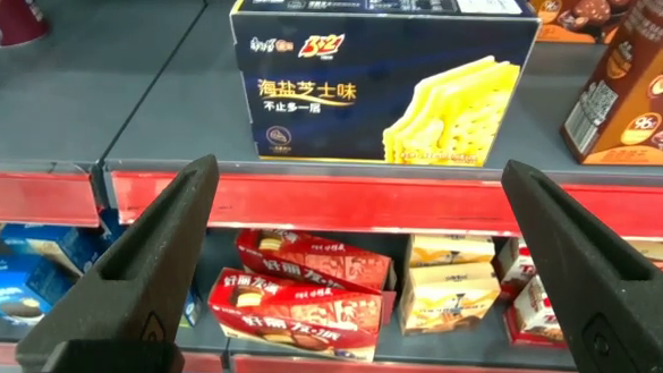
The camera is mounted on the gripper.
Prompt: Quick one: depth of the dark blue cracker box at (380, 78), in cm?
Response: ~20.4 centimeters

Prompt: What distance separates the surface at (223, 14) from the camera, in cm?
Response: ~41.3 centimeters

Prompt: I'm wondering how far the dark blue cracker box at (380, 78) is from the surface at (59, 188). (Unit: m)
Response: ~0.232 meters

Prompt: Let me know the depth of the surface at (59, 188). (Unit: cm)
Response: ~25.9 centimeters

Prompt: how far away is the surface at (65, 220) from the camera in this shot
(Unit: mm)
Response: ~271 millimeters

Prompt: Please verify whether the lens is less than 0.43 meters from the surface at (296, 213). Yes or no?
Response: Yes

